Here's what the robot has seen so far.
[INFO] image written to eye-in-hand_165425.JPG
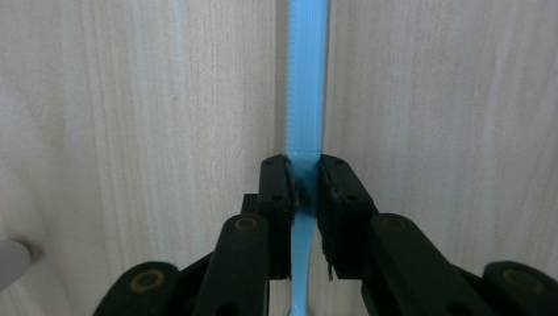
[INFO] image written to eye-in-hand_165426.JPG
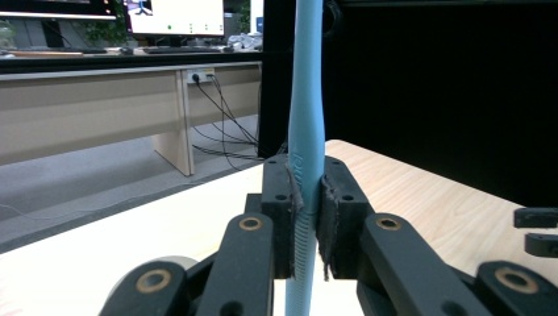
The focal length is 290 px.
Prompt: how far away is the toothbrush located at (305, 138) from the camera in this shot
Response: around 8.7 centimeters

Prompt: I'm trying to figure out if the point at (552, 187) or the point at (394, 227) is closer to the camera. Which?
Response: the point at (394, 227)

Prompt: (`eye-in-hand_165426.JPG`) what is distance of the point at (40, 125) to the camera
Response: around 125.1 centimeters

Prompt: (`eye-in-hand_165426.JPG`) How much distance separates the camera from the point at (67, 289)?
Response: around 31.7 centimeters

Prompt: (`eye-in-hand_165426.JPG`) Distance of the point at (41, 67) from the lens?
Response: around 81.5 centimeters

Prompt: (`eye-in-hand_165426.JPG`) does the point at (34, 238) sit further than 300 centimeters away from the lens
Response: no

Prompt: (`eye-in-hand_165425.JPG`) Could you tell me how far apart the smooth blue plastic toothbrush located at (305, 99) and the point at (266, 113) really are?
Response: around 2.6 centimeters

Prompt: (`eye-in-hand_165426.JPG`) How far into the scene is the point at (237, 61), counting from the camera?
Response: around 125.8 centimeters

